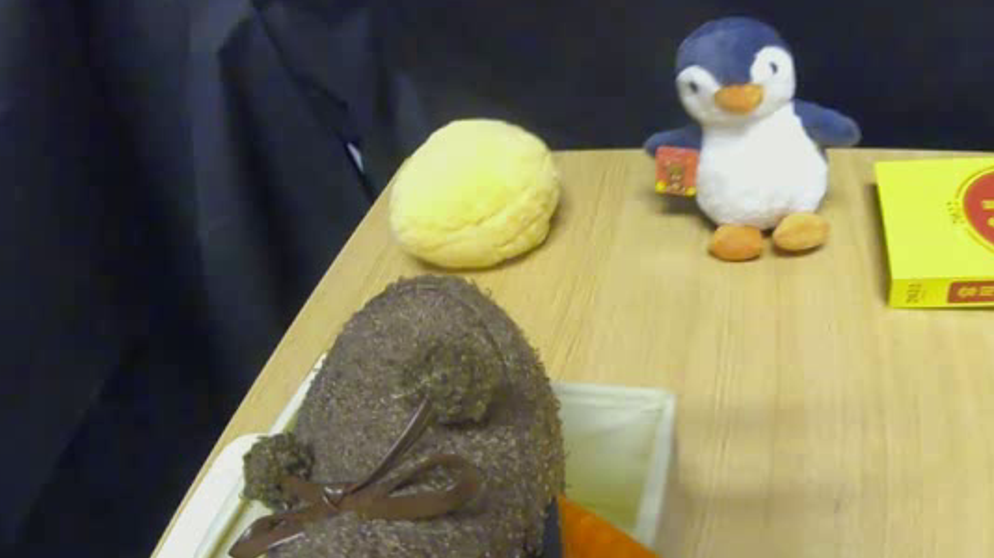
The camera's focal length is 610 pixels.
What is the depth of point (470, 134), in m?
0.577
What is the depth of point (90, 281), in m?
0.679
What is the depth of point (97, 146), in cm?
69.8
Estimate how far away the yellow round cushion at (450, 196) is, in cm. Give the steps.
Real size ≈ 16.7 cm
Edges: (384, 196), (561, 196)
Apparent size = 561 - 384 = 177 px
Distance from the camera = focal length × real size / apparent size = 610 × 16.7 / 177 = 57.6 cm
